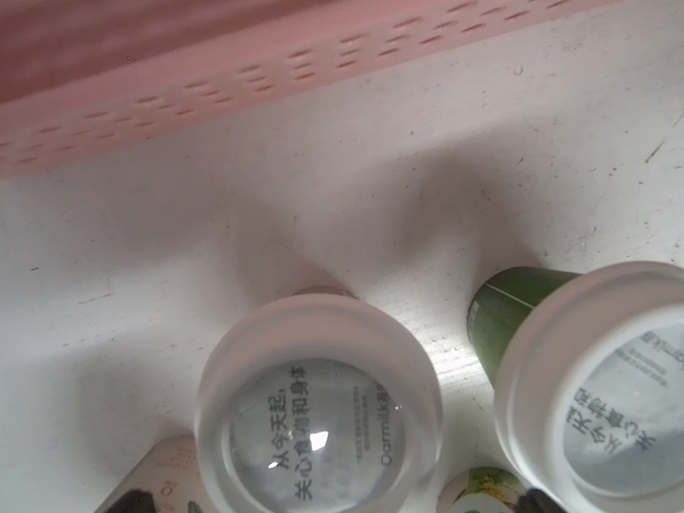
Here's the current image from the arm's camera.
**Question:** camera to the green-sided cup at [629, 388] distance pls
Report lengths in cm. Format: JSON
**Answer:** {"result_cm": 10.5}

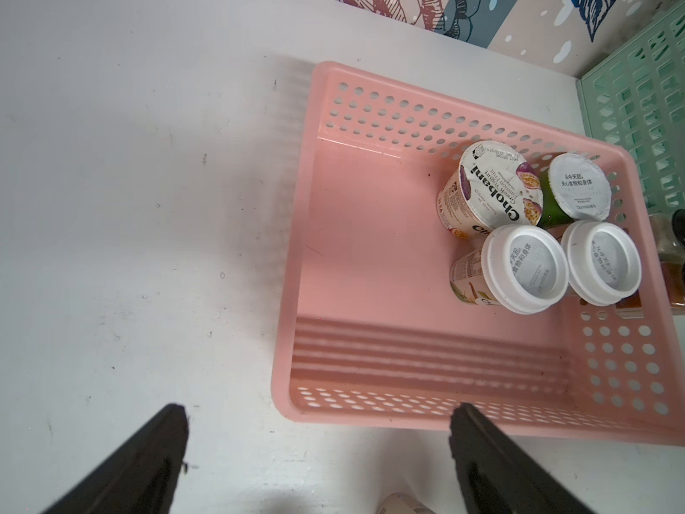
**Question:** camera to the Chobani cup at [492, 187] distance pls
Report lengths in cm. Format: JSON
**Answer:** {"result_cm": 29.1}

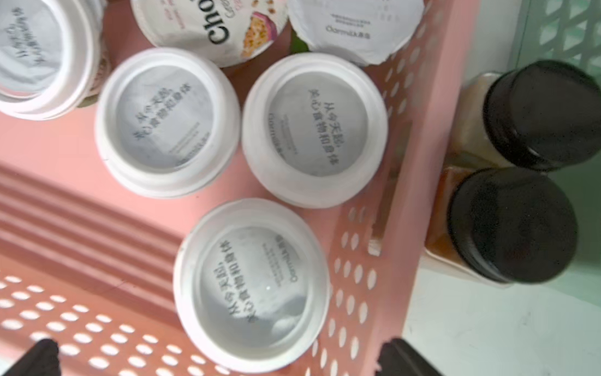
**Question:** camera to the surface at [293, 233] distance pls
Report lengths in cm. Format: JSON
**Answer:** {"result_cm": 16.9}

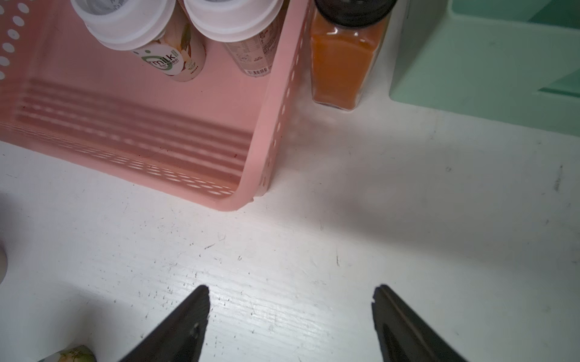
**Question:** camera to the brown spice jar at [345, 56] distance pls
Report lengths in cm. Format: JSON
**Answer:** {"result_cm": 12.6}

